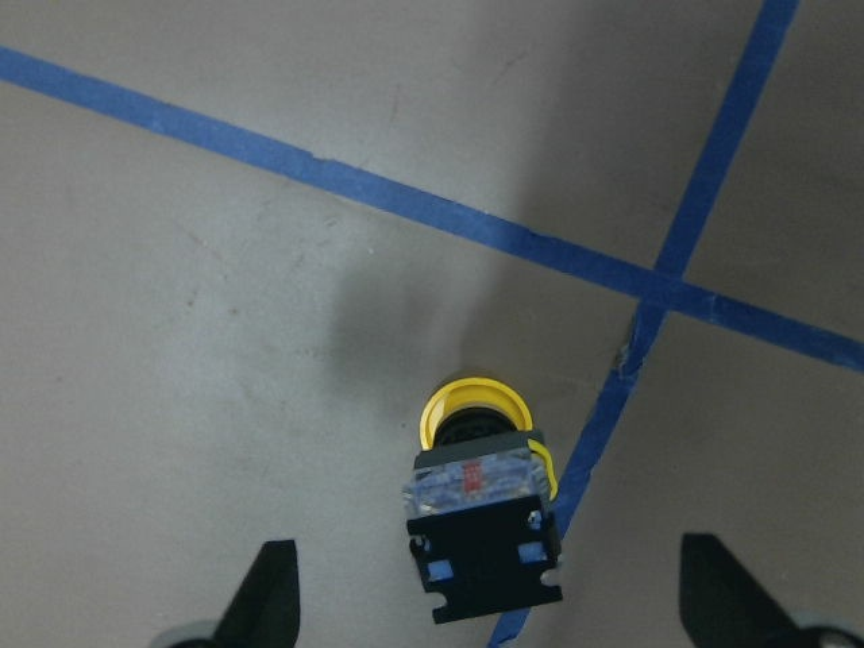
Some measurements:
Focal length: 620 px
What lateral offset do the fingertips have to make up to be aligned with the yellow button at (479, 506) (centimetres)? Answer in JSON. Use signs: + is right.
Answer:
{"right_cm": -0.2}
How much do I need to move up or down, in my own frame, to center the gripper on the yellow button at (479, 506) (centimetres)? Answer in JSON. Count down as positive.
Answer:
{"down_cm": -1.7}
